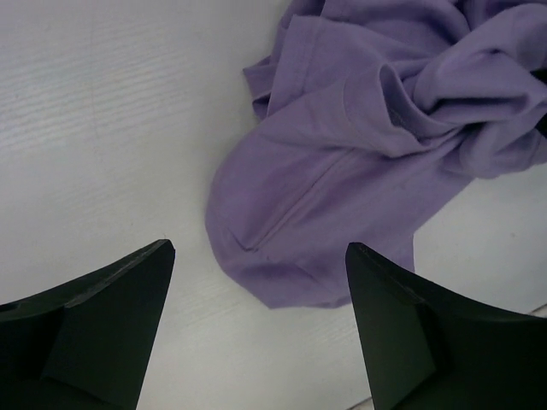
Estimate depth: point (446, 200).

249 mm

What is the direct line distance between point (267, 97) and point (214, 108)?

42 mm

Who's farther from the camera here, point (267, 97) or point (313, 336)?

Point (313, 336)

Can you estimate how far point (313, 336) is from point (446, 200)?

158 mm

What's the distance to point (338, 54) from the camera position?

207 mm

